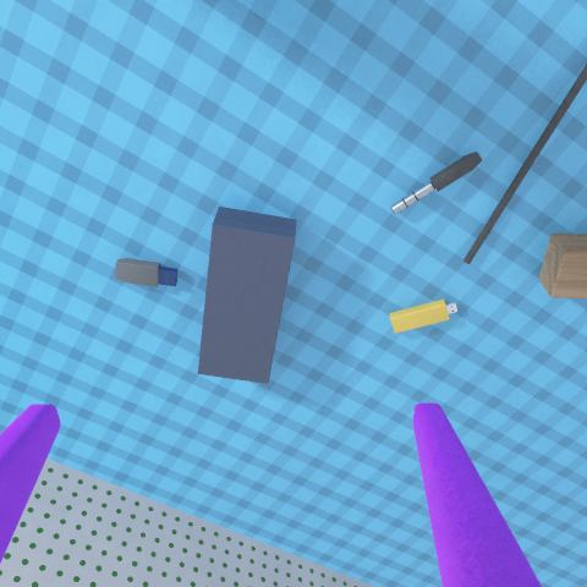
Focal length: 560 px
Q: What's the fingertip-to-target distance if the target is the plug at 422,316 (meters)?
A: 0.286
Q: How far is the point at 481,27 laterally from where the fingertips are (meters)? Use signs: + is right.
A: +0.110
Q: How far should I advance the hand so its fingertips are level with the block at 245,294 (meters)?
A: 0.218
